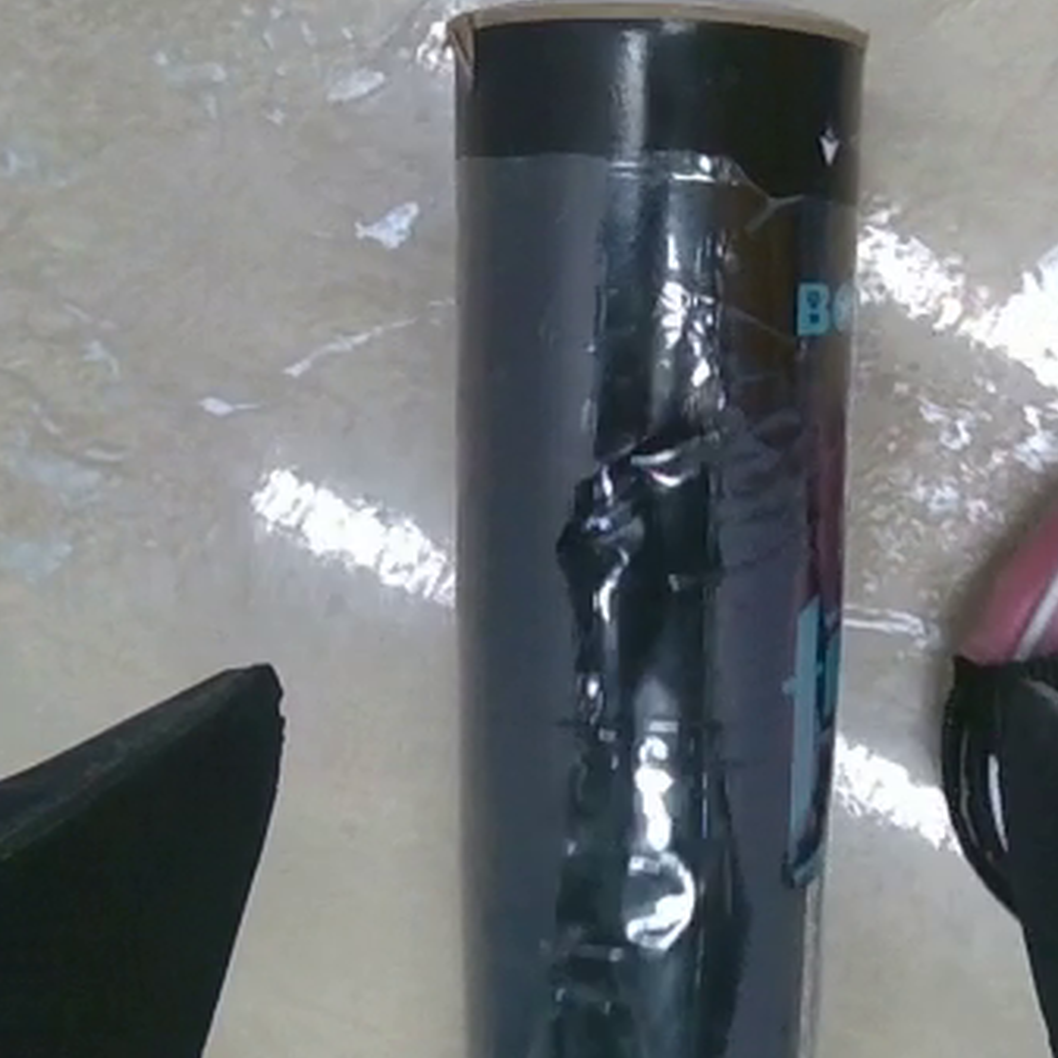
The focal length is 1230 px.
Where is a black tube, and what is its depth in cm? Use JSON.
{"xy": [657, 155], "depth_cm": 17.2}
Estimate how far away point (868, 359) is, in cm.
24.1
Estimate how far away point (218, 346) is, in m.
0.246
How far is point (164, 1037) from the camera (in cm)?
11.5
